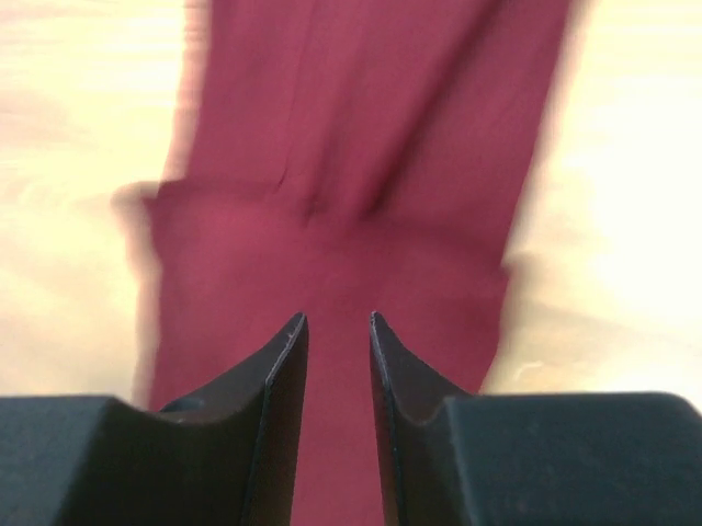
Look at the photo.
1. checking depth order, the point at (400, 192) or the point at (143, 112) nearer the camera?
the point at (400, 192)
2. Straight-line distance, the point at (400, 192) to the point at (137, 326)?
23.1 centimeters
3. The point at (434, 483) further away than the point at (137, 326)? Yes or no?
no
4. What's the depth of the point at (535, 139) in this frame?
20.1 centimeters
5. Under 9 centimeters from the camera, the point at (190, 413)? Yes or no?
yes
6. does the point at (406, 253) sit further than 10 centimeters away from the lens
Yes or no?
yes
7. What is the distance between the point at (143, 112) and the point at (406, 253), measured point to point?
22.0 centimeters
